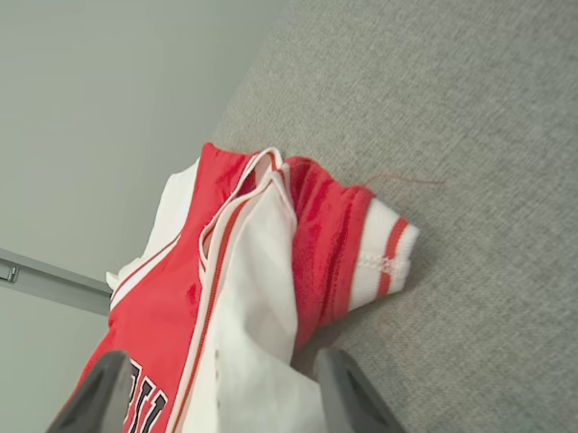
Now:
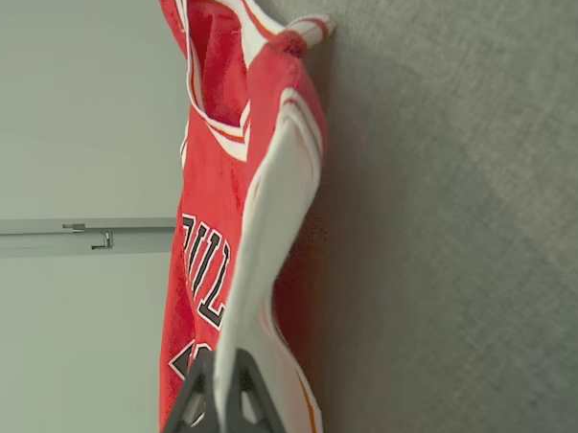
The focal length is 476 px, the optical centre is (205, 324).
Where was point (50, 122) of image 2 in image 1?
[0, 151]
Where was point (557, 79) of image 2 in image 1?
[400, 302]
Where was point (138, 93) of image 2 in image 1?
[92, 160]
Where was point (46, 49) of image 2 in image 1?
[22, 91]
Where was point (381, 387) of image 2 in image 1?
out of view
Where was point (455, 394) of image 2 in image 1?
out of view
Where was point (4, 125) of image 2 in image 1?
out of view
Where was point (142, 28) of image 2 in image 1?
[115, 110]
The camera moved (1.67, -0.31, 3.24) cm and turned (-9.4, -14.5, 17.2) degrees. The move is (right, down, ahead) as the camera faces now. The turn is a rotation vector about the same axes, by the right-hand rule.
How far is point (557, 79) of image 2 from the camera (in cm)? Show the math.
Match in image 1: (400, 302)
Lens distortion: too large to triangulate
Depth ≈ 9.5 cm
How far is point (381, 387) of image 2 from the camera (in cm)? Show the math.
Match in image 1: out of view, so can't triangulate
Depth ≈ 16.1 cm
